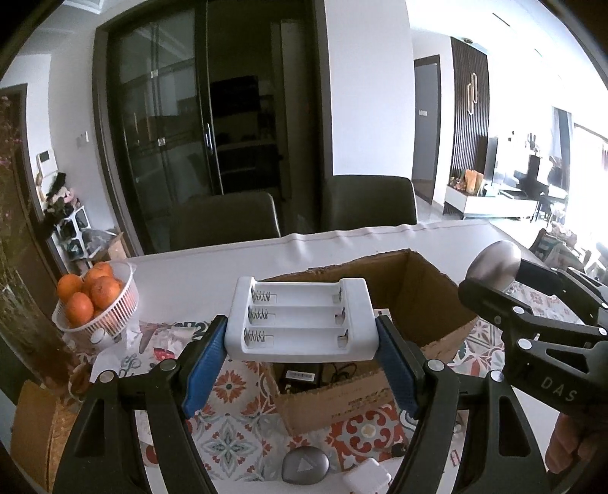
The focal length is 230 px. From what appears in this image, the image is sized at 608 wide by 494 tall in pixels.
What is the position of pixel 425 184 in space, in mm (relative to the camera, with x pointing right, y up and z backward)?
(1905, 1129, -3108)

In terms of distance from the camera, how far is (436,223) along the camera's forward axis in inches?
27.99

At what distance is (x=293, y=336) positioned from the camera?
110mm

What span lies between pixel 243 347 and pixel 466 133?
315.8cm

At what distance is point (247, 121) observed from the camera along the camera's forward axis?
4.428 feet

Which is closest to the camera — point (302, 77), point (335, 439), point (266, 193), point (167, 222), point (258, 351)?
point (258, 351)

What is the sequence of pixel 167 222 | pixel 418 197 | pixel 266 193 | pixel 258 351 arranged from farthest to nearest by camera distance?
pixel 418 197 → pixel 167 222 → pixel 266 193 → pixel 258 351

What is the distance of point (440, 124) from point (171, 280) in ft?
10.37

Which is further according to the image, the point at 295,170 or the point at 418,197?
the point at 418,197

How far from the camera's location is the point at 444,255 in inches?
21.77

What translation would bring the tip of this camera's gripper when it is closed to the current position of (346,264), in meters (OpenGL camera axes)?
(0.057, 0.027, -0.161)

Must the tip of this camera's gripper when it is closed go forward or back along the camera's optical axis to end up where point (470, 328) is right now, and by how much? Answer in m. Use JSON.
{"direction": "forward", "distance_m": 0.067}

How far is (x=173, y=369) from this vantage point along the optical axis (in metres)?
0.07

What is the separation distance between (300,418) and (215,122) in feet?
5.32

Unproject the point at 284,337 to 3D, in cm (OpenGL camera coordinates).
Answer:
(-0.8, -3.9, -11.0)

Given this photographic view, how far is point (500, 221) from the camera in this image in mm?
2180

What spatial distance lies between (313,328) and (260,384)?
0.847 feet

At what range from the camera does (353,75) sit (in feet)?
3.49

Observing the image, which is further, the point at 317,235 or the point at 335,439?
the point at 317,235

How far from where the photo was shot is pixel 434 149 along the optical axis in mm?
2755

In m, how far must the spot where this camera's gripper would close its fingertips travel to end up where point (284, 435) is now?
0.23

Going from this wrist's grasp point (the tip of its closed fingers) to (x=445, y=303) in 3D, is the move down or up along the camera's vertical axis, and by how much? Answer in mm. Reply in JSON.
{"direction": "down", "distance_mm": 23}

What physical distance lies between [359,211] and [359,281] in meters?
0.76

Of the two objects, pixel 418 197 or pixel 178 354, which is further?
pixel 418 197

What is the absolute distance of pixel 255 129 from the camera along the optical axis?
54.92 inches

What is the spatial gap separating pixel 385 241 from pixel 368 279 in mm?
361

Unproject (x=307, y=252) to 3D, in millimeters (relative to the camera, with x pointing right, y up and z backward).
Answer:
(17, 15, -601)
